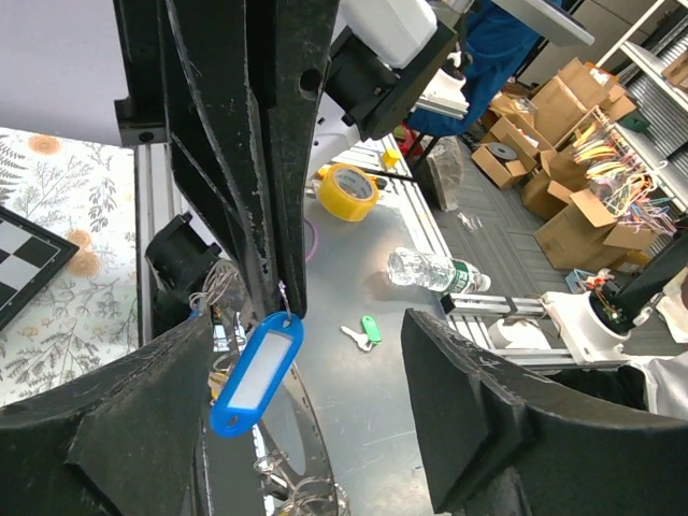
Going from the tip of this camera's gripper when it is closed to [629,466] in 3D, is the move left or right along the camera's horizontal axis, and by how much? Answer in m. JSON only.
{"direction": "right", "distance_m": 0.042}

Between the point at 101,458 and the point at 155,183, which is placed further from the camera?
the point at 155,183

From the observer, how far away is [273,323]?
155 millimetres

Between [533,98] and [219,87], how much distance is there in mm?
4092

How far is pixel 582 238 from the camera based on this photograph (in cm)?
274.0

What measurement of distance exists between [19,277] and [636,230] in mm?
3077

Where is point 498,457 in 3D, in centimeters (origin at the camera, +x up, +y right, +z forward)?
(-3.1, 2.4, 7.4)

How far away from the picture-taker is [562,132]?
11.173 ft

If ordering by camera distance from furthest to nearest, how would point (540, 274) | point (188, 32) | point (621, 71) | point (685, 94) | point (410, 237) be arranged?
point (621, 71), point (685, 94), point (540, 274), point (410, 237), point (188, 32)

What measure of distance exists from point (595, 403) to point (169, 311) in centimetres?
52.0

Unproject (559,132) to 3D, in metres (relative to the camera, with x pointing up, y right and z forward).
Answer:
(0.901, 1.542, 3.429)

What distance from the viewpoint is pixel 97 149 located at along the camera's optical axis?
0.676 m

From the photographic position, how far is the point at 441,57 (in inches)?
17.69

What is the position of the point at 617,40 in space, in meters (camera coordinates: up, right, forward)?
(1.710, 2.140, 3.768)

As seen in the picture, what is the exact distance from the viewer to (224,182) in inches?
6.33

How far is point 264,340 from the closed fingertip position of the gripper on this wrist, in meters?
0.017

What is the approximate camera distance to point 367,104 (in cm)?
45.9

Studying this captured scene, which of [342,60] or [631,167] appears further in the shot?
[631,167]

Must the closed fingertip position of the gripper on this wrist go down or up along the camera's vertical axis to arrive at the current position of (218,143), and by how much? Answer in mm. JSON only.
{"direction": "up", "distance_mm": 54}

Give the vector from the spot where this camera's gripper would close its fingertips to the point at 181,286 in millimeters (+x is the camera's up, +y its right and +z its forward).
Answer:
(-9, -156, 317)

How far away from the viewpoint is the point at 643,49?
11.794ft

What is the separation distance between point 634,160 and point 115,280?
3301 mm

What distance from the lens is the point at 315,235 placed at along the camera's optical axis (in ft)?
2.589

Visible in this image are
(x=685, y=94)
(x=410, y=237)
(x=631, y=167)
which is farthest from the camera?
(x=685, y=94)

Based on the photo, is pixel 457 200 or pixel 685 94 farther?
pixel 685 94

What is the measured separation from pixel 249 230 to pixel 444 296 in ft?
2.378

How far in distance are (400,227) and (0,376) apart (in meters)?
0.689
